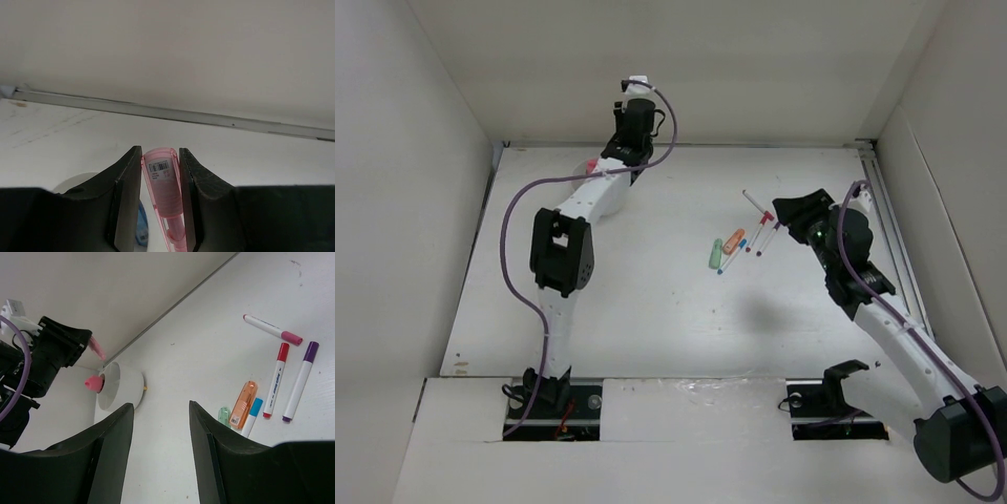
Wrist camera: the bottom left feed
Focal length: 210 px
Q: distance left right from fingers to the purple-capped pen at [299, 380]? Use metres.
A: 0.199 metres to the right
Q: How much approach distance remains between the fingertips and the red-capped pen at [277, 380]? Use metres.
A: 0.127 metres
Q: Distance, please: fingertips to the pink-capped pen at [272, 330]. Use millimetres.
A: 291 millimetres
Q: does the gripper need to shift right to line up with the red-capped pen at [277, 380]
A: yes
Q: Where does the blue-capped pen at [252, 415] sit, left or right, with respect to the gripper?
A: right
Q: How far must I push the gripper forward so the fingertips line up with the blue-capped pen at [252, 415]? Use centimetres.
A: 9.4 centimetres
